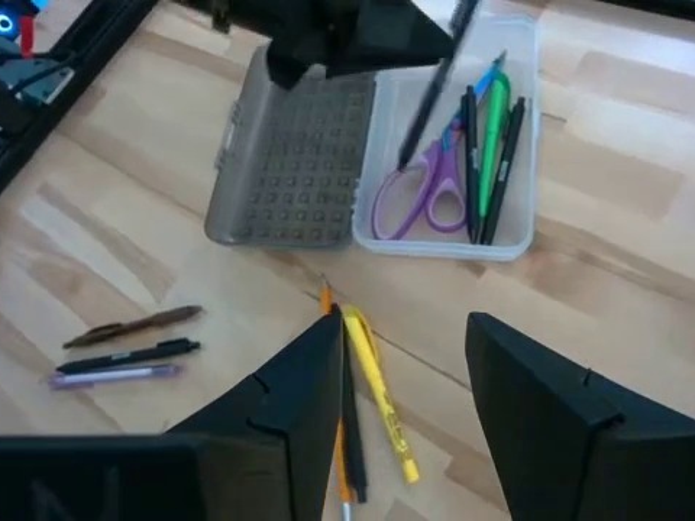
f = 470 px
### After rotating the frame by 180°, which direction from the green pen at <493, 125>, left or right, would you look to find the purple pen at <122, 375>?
right

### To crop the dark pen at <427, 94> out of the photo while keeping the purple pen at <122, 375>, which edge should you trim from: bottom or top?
top

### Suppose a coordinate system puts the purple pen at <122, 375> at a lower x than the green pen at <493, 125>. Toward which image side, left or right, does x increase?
right

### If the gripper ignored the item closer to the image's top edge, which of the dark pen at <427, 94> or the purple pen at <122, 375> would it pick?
the purple pen

